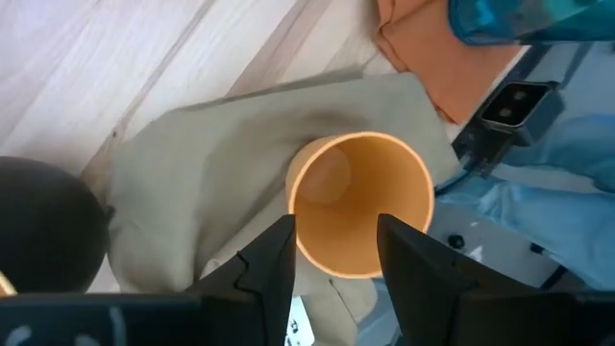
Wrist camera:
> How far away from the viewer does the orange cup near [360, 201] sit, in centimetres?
The depth is 22.5 cm.
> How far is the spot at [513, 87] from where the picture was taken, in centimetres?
It's roughly 26.6 cm from the lens.
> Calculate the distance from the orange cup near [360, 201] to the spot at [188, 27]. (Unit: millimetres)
Somewhere around 169 mm.
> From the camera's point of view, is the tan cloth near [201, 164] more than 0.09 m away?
yes
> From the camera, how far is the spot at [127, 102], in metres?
Maybe 0.211 m.
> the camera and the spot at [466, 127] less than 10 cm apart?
no
